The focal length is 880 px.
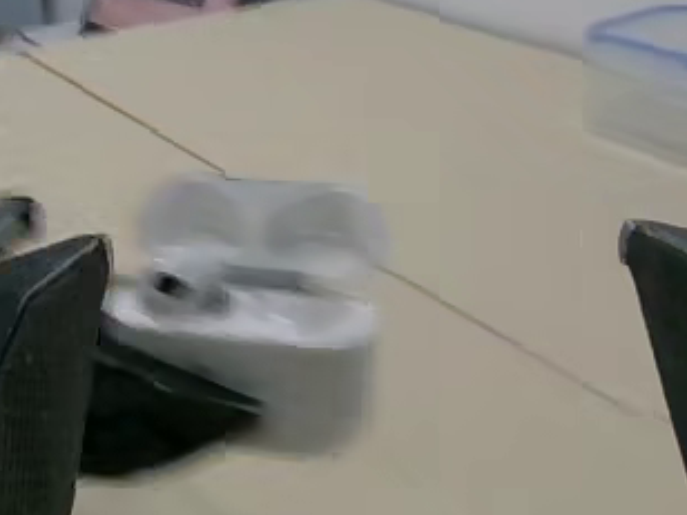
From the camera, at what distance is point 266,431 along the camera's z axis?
16.6 centimetres

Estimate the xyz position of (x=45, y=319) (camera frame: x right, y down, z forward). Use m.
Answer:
(-0.028, 0.006, 0.082)

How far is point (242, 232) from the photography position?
0.166 meters

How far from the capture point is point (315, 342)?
0.507 ft

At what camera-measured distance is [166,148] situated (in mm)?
591

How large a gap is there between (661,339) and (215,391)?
87 millimetres

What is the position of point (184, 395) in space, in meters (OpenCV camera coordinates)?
(-0.029, 0.025, 0.159)

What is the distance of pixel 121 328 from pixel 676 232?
0.101 m

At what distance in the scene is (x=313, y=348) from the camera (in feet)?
0.507

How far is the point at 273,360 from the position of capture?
0.157 metres

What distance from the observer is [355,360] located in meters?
0.156

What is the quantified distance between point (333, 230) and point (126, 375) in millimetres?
46

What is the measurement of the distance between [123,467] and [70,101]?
544 millimetres

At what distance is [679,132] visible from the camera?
1.963ft

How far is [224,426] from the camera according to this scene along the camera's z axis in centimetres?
16.3

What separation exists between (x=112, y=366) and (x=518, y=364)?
0.893 ft

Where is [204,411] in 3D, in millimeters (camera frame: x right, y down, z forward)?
(-25, 27, 160)
